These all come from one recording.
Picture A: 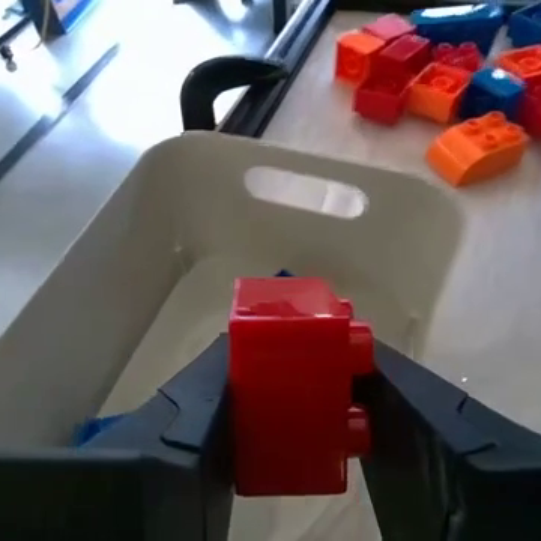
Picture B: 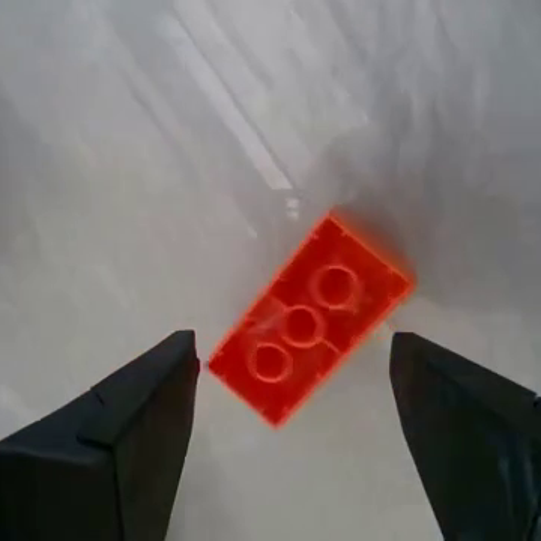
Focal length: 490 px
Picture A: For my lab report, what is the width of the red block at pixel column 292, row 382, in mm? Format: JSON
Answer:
{"estimate_mm": 20}
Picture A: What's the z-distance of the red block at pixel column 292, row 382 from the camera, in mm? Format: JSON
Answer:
{"estimate_mm": 81}
